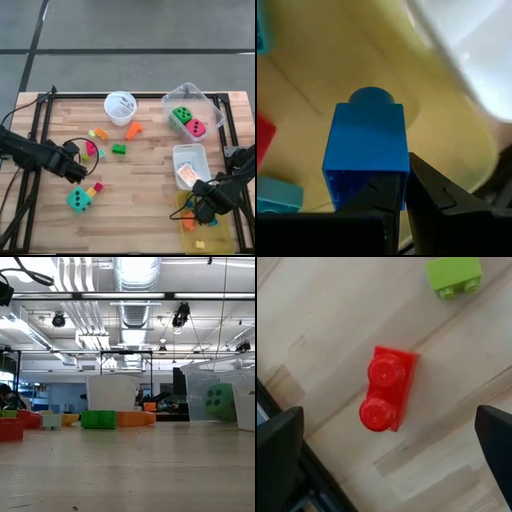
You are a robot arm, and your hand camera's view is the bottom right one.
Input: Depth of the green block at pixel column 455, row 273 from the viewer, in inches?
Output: 6.7
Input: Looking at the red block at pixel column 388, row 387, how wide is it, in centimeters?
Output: 3.2
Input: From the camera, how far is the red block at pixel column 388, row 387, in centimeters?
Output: 19.5
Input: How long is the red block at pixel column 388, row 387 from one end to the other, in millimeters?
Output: 63
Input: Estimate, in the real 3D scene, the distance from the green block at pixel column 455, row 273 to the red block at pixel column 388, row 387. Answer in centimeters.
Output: 8.7
